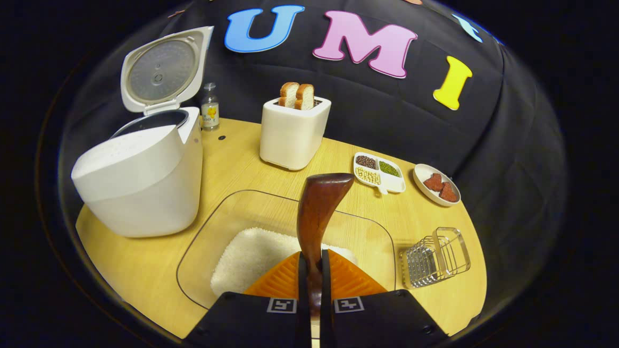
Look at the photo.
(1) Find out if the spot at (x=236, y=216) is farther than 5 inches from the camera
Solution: Yes.
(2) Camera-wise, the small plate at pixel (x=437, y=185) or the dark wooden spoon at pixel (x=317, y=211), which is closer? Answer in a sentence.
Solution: Between the small plate at pixel (x=437, y=185) and the dark wooden spoon at pixel (x=317, y=211), the one closer to the camera is the dark wooden spoon.
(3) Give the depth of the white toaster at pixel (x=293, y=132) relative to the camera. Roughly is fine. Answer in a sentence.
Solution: The white toaster at pixel (x=293, y=132) sits 14 inches from the camera.
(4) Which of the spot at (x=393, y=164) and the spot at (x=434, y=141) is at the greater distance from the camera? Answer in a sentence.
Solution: Between the spot at (x=393, y=164) and the spot at (x=434, y=141), the object deeper in the scene is the spot at (x=434, y=141).
